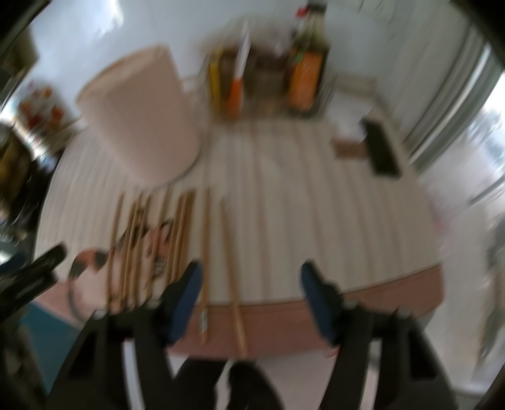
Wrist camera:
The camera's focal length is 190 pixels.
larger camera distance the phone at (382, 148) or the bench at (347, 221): the phone
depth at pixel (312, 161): 32cm
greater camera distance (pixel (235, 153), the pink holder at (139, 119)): pixel (235, 153)
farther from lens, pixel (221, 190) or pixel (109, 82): pixel (221, 190)
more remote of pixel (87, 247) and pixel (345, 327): pixel (87, 247)
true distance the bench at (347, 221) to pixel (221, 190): 21cm
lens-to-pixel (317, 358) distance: 79cm
